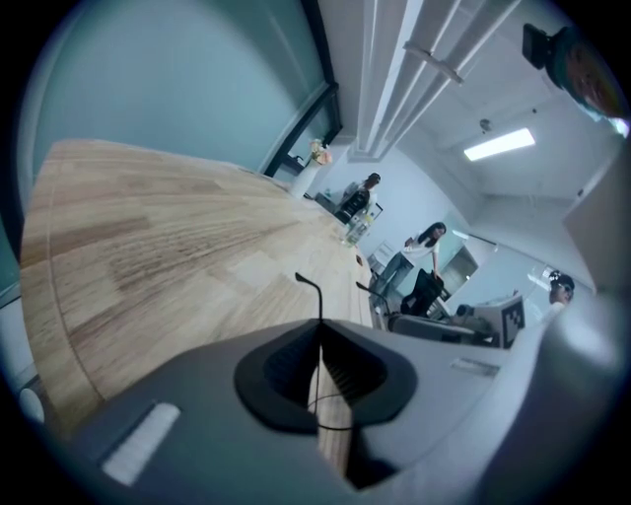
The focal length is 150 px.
Give me the depth of pixel (259,144).
[A] 0.45m
[B] 0.67m
[C] 0.98m
[D] 0.31m
C
What's the distance from my viewpoint to pixel (390,274)?
[A] 2.09m
[B] 1.14m
[C] 3.86m
A
If I'm looking through this camera, how far away is pixel (180,217)?
[A] 0.07m
[B] 0.14m
B
Give the depth of pixel (250,212) relative to the camera.
[A] 0.41m
[B] 0.28m
[C] 0.60m
B
How far would I have to move to get from pixel (426,294) to pixel (250,212) in a straight line?
[A] 3.05m
[B] 2.08m
B
How far is it from pixel (450,272) over to pixel (417,259)?
[A] 4.34m
[B] 1.98m
B
Less than 4m between the lens and pixel (426,294)?
[A] Yes
[B] No
A
In three-dimensional space, how far apart are pixel (390,274) and pixel (180,217)?
[A] 1.58m
[B] 5.24m
[C] 3.51m
[D] 2.35m
D
